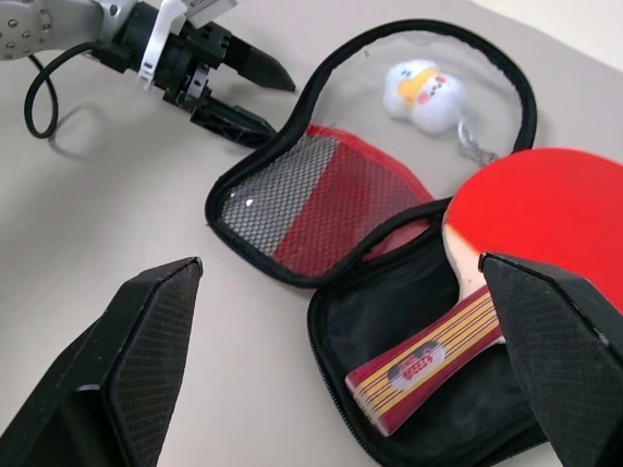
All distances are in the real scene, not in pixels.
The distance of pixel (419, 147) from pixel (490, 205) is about 0.097 m.
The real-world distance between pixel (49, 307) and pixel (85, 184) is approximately 0.107 m.
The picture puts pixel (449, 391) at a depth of 0.213 m.
